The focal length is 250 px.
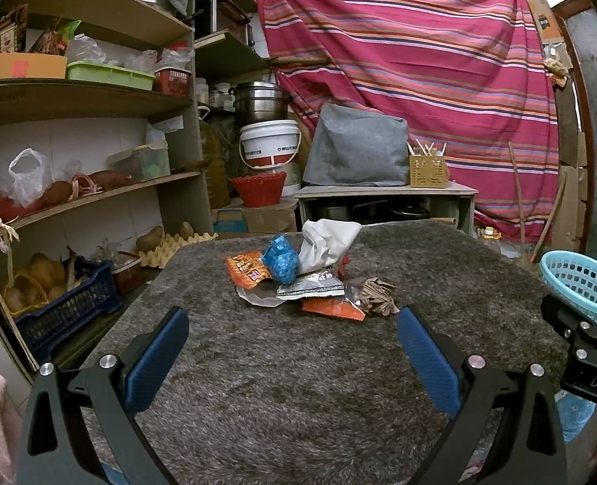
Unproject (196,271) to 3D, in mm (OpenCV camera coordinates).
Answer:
(-215, 61, 503)

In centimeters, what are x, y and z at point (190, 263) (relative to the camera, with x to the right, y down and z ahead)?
(-24.7, 4.9, 54.6)

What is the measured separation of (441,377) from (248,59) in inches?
56.86

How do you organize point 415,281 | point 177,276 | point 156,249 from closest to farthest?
point 415,281 < point 177,276 < point 156,249

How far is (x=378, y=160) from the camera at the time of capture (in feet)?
3.247

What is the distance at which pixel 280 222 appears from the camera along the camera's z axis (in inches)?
36.92

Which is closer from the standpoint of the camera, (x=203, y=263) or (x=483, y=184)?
(x=203, y=263)

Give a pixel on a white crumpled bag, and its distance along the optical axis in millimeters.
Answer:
(326,243), 340 millimeters

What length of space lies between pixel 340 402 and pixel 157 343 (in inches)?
7.23

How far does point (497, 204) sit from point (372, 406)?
1.550m

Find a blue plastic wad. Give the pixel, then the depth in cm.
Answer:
[281,259], 32.0 cm

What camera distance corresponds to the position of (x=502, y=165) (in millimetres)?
1102

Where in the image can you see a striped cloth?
[415,78]

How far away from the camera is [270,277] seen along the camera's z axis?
1.105 feet

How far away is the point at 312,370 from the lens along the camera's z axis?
0.241 meters

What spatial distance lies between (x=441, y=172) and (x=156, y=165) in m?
1.090

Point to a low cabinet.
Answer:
[386, 198]

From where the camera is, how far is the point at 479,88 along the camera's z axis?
982 millimetres

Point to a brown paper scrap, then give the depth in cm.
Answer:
(378, 296), 30.2 cm

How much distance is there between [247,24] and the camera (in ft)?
3.397

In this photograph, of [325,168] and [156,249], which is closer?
[156,249]

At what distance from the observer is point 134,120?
79.2 cm

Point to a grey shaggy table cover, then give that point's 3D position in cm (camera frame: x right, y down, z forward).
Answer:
(291, 366), at (-0.6, 13.3, 24.9)
